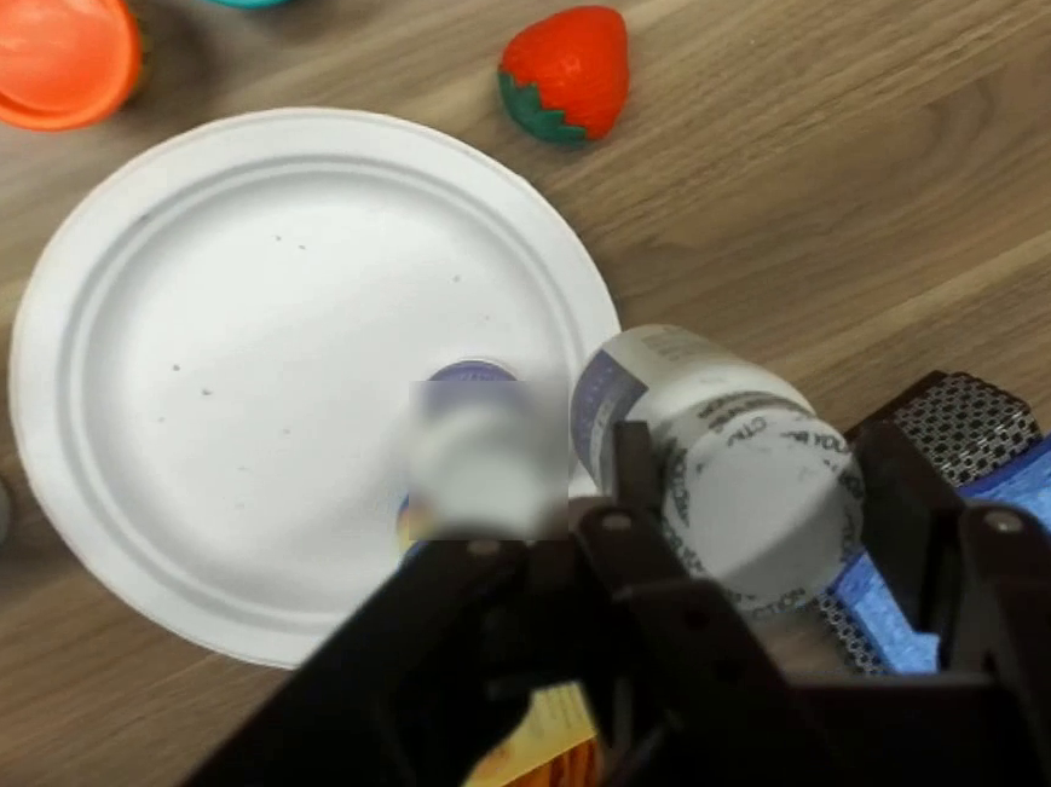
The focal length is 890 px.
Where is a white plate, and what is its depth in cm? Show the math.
Location: (310, 253)
Endpoints: (76, 551), (470, 147)
Size in the image = sqrt((470 - 76)^2 + (551 - 147)^2) = 564 px
Actual size ≈ 20.7 cm
Distance = focal length * actual size / size in the image = 890 * 20.7 / 564 = 32.7 cm
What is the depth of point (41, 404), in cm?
30.8
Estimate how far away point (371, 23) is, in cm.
31.3
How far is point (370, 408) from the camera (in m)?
0.352
